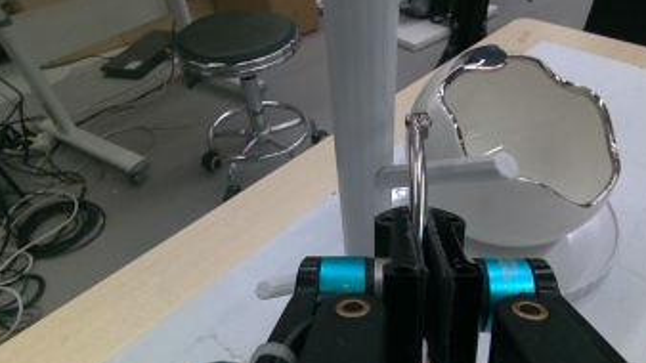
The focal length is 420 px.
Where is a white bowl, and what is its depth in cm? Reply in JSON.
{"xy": [501, 106], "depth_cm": 30.3}
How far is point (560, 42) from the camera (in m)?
0.59
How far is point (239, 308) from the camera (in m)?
0.27
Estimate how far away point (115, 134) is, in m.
1.52
